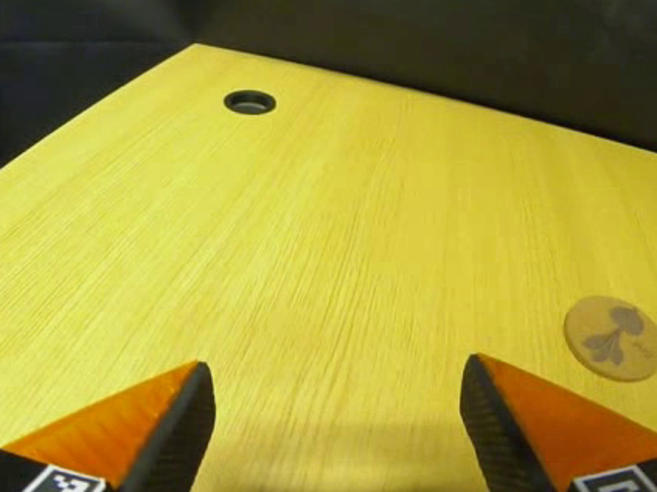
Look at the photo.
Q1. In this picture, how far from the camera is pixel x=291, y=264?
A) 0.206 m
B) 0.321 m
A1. B

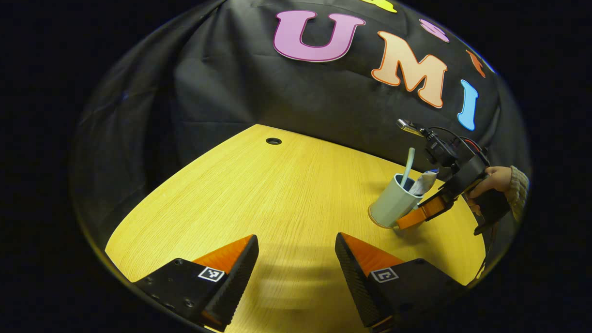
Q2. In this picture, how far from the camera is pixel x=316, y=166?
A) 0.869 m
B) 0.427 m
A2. B

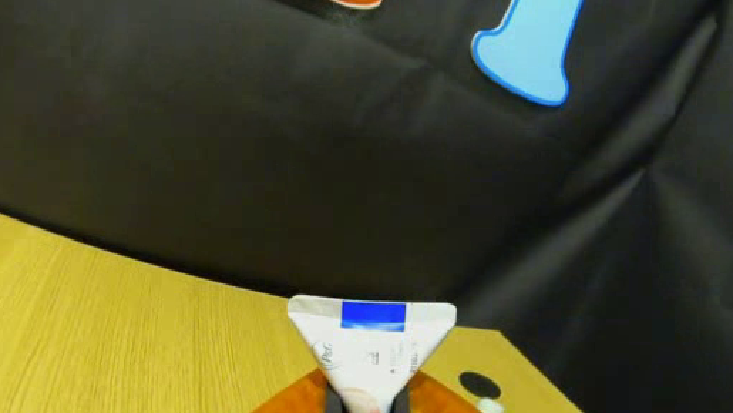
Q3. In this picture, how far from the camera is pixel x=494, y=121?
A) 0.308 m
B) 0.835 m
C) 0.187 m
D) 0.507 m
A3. D

